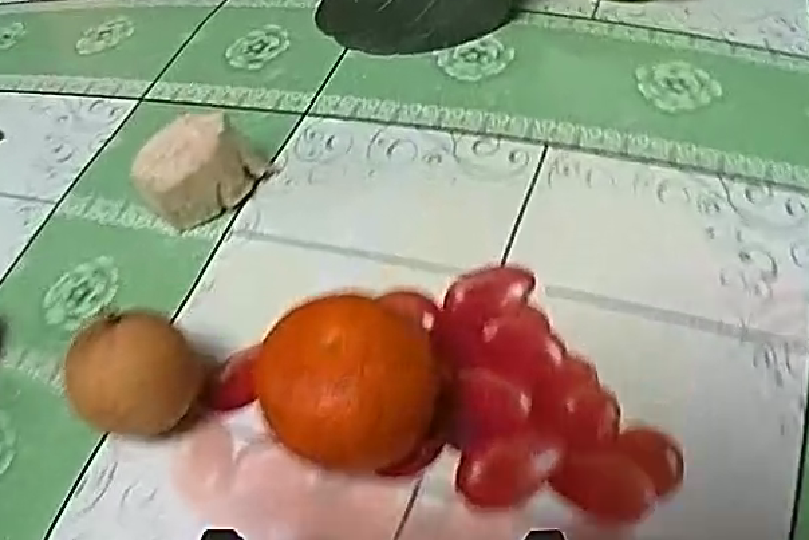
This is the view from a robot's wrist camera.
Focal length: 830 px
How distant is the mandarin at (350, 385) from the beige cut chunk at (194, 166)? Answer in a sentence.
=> It comes to 8.2cm.
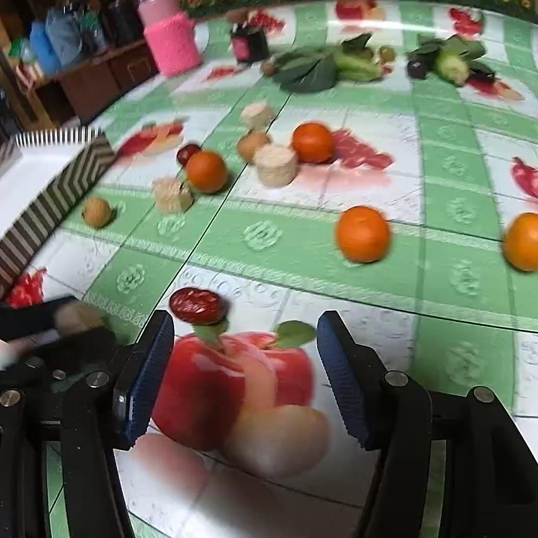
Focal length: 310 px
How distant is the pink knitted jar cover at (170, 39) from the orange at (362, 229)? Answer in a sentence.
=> It comes to 46.6cm.
